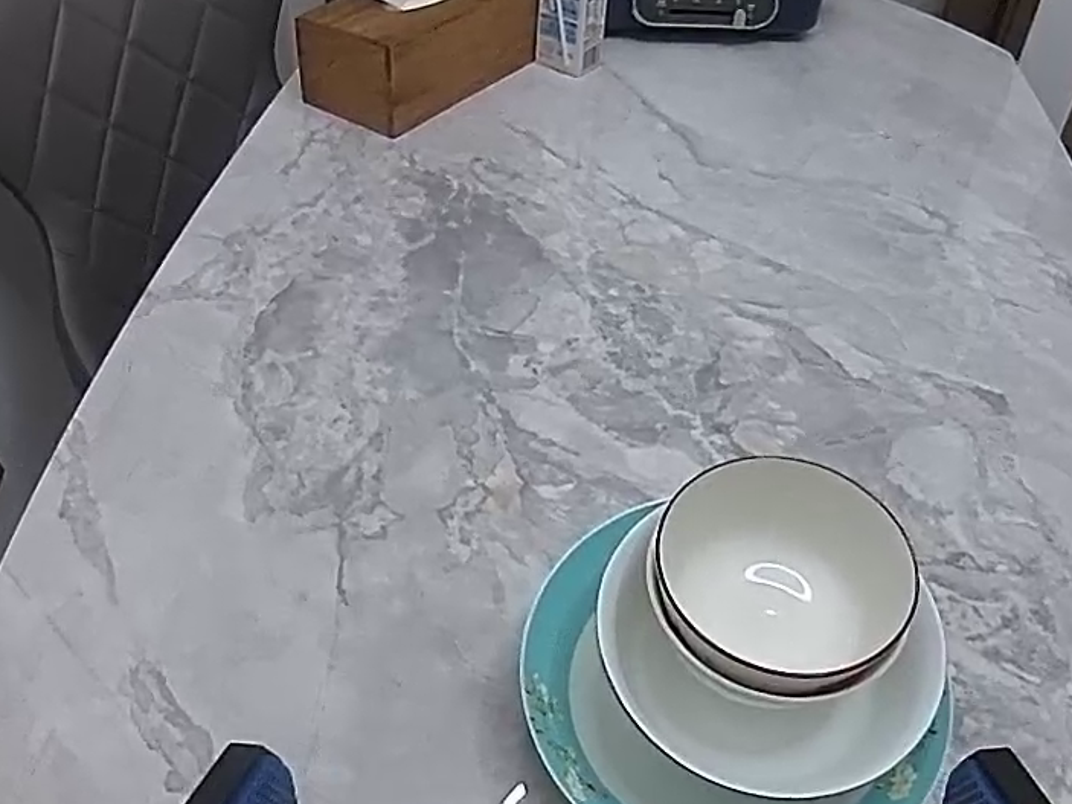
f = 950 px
<question>Because of the white plate at x=760, y=745, which side of the frame is the risky lane, right or left? Return JSON.</question>
<answer>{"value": "right"}</answer>
<question>Where would you grab the white bowl at x=776, y=572, its left or right side, to pull it in toward the middle of the image? Return JSON.</question>
<answer>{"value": "left"}</answer>
<question>If the camera turned toward the white plate at x=760, y=745 and badly overshot, from which edge of the view would the white plate at x=760, y=745 leave, left or right? Return JSON.</question>
<answer>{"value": "left"}</answer>
